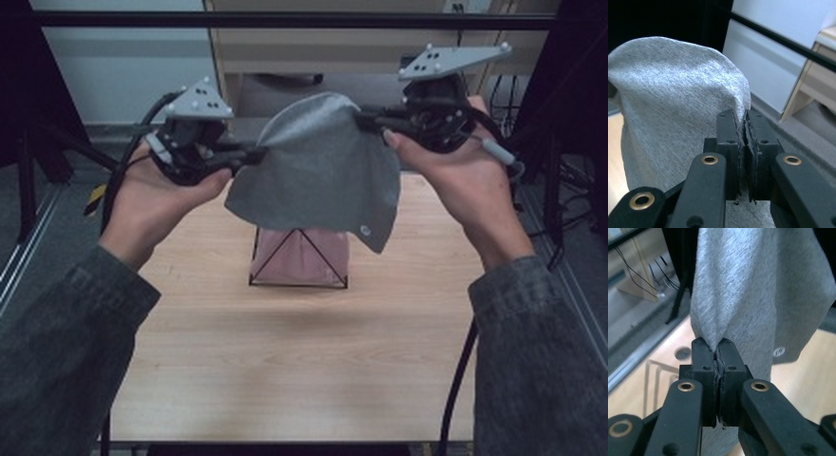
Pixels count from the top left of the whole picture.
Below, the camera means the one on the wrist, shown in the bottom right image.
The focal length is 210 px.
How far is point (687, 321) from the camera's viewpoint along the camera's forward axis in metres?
0.67

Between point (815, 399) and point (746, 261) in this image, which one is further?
point (815, 399)

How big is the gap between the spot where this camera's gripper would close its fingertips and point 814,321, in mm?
106

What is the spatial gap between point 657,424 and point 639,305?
1841 mm

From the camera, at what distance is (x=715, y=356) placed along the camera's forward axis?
9.9 centimetres

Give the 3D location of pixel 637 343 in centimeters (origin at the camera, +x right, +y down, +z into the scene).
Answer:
(-60.9, 1.0, 142.2)

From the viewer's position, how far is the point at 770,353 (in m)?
0.17

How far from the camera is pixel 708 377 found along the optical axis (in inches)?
3.15

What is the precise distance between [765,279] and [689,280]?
153.3cm

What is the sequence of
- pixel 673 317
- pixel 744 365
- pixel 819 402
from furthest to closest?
1. pixel 673 317
2. pixel 819 402
3. pixel 744 365

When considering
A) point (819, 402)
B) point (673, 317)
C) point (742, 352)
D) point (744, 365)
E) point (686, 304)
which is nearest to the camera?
point (744, 365)

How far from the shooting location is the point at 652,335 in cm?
146.2

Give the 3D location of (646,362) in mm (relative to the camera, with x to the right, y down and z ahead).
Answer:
(-215, 58, 562)

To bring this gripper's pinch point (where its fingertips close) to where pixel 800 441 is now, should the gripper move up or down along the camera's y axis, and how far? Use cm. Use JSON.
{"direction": "down", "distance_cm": 1.6}

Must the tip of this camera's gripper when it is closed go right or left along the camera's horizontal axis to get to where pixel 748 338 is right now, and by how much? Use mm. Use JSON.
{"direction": "right", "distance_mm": 25}

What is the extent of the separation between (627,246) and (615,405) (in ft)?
4.16

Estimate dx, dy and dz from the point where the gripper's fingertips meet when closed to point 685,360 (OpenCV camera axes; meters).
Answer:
(-0.093, 0.043, 0.446)

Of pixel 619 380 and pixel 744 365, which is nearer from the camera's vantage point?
pixel 744 365

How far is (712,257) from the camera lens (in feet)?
0.30

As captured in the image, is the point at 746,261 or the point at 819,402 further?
the point at 819,402

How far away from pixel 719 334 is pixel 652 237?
67.43 inches

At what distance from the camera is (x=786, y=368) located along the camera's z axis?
52.1 centimetres

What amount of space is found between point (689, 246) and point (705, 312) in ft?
4.71

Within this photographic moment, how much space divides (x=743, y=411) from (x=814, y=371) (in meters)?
0.48

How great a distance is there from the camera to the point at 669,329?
149.5 centimetres

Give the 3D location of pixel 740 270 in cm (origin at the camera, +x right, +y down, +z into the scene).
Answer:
(0.8, -3.2, 9.4)

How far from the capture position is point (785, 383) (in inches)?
19.47
